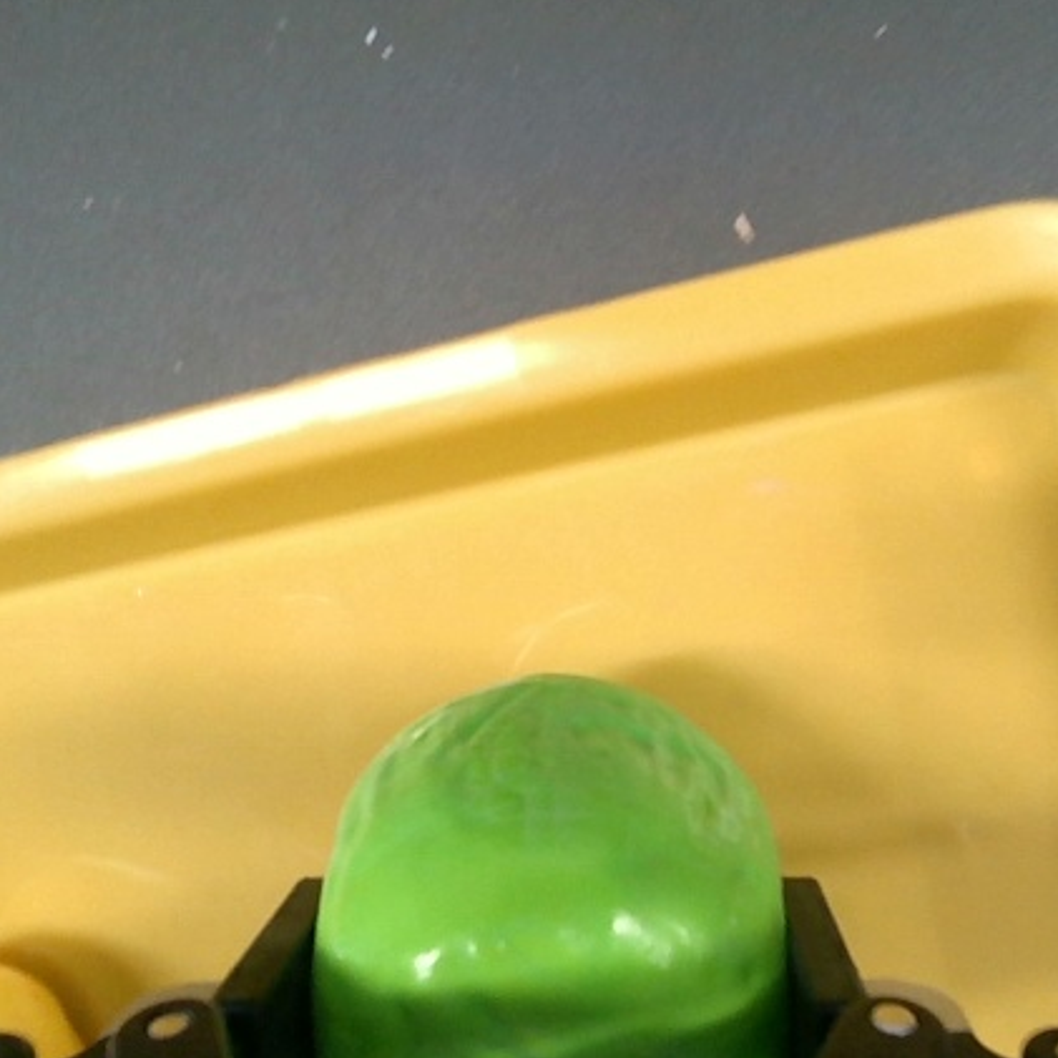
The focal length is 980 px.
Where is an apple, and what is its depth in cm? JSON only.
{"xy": [541, 948], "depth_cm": 11.5}
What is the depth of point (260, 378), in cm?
20.1
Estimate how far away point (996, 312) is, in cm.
16.1
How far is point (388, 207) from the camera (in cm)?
19.1
